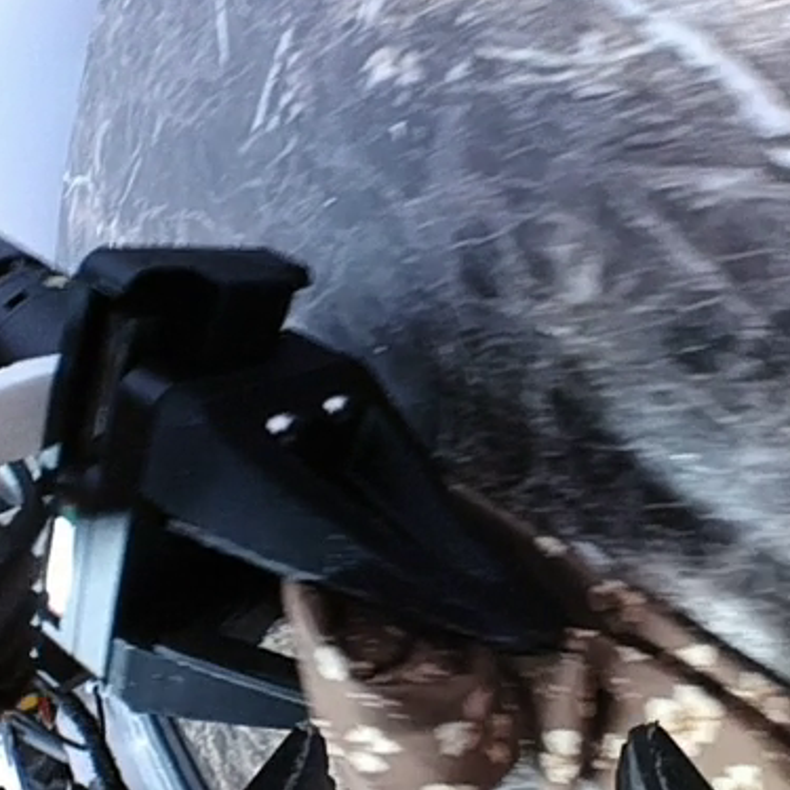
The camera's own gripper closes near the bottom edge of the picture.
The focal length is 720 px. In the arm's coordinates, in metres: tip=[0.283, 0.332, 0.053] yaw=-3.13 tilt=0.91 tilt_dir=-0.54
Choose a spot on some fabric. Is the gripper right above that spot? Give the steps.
Fabric: pixel (430, 715)
Going straight down, the gripper lands at: (635, 683)
Gap right in the image: about -0.016 m
Gap up in the image: about 0.000 m
Image right, in the arm's axes = (cos(yaw), sin(yaw)) = (cos(-3.13), sin(-3.13)) = (-1.000, -0.012)
Image up, in the arm's axes = (-sin(yaw), cos(yaw)) = (0.012, -1.000)
Move = gap right * image right + gap up * image up = -0.016 * (-1.000, -0.012) + 0.000 * (0.012, -1.000) = (0.016, 0.000) m
Target = tip + move = (0.283, 0.332) + (0.016, 0.000) = (0.299, 0.332) m
Distance to move = sqrt(0.016^2 + 0.000^2) = 0.016 m
Lined up (within 0.02 m)? 0.016 < 0.02, so yes
